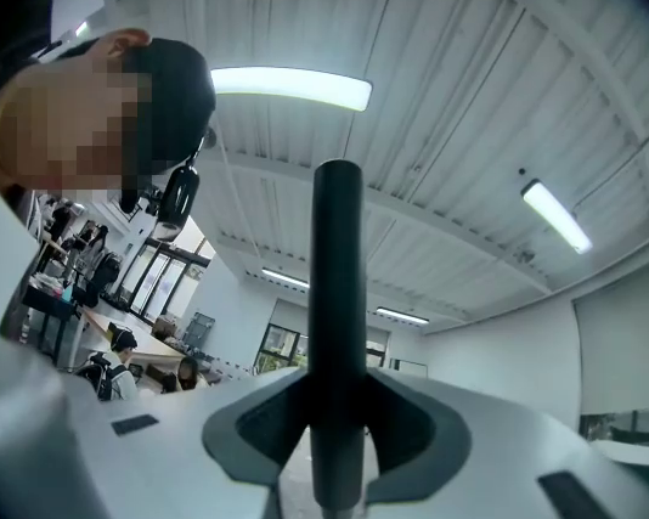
**Question:** What is the depth value of the point at <451, 170> in m? Roughly is fine.
**Answer:** Looks like 1.3 m.

**Question:** What is the depth value of the point at <467, 379> in m? Roughly is fine.
**Answer:** Looks like 2.6 m.

**Question:** What is the depth value of the point at <467, 213> in m? Roughly is fine.
**Answer:** Looks like 1.6 m.

**Question:** What is the depth value of the point at <203, 180> in m? Roughly is fine.
**Answer:** Looks like 2.3 m.

**Question:** What is the depth value of the point at <232, 201> in m? Roughly is fine.
**Answer:** Looks like 2.6 m.

**Question:** What is the depth value of the point at <489, 206> in m? Roughly is fine.
**Answer:** Looks like 1.4 m.

